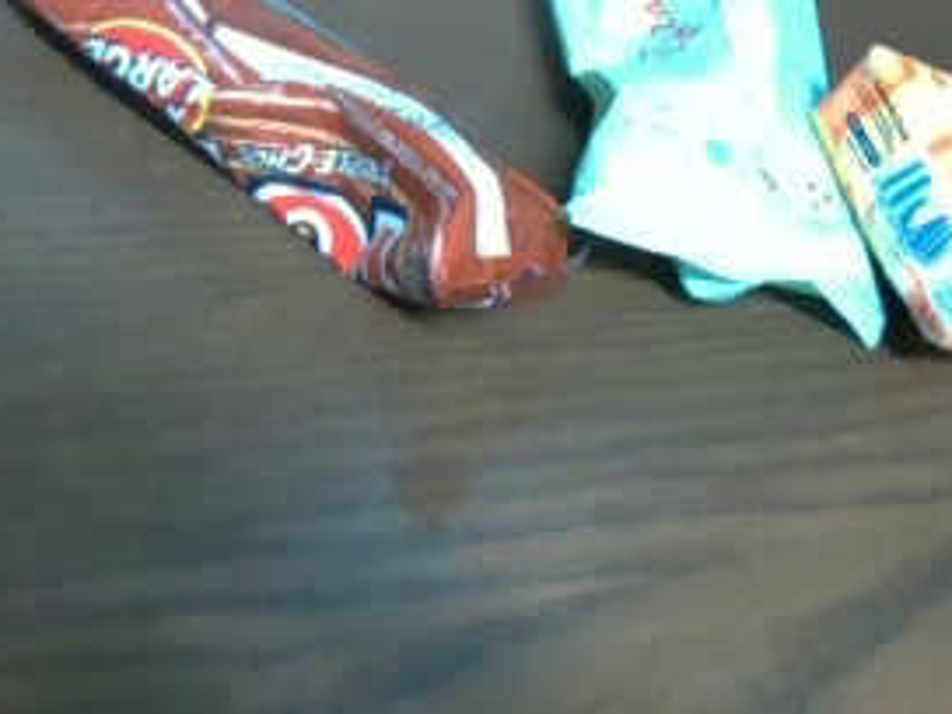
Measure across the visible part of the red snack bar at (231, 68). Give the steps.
True span ≈ 3.5 cm
Edges: (182, 133), (282, 2)
Span in the image = √((282 − 182)² + (133 − 2)²) = 165 px
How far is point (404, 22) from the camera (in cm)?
27.9
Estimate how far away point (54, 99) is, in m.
0.237
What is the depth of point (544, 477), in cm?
22.8
